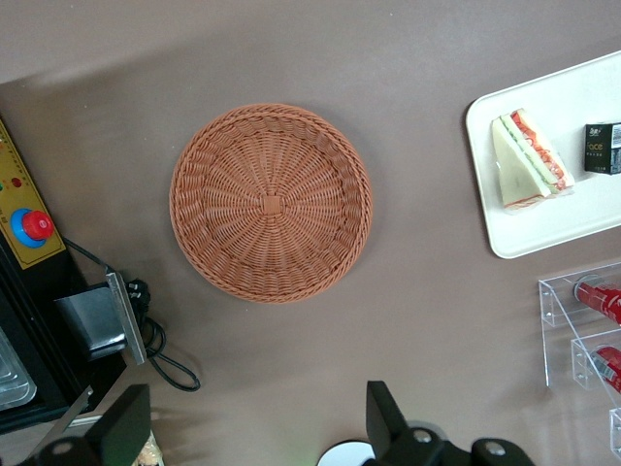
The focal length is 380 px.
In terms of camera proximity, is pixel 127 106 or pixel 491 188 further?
pixel 491 188

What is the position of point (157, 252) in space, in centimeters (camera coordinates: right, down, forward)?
(-25.4, 2.4, 61.4)

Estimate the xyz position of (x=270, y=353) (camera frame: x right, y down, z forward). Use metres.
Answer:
(-0.076, 0.206, 0.668)

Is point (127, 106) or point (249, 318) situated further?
point (249, 318)

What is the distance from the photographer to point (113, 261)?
61.5cm

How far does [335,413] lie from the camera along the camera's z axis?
703mm

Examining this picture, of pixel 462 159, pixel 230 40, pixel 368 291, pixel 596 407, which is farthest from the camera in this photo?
pixel 596 407

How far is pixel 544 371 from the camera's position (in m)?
0.686

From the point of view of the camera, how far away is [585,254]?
629 mm

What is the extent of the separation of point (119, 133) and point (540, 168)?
1.989 feet

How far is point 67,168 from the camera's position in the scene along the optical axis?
57.5cm

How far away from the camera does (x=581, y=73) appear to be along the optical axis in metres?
0.553

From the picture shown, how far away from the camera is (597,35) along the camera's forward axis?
0.541 m

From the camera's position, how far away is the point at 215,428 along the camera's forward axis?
0.708 meters

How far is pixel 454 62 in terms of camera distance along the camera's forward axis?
0.548 meters

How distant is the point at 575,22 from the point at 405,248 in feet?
1.321

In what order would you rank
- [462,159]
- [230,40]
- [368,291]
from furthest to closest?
1. [368,291]
2. [462,159]
3. [230,40]

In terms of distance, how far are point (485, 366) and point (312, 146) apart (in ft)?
1.643

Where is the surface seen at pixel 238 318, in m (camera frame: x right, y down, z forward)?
(-0.129, 0.139, 0.649)

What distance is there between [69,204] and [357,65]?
1.614ft

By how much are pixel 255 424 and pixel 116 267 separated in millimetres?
383

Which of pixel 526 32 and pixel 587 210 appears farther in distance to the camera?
pixel 587 210

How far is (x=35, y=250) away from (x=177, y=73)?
0.321 m
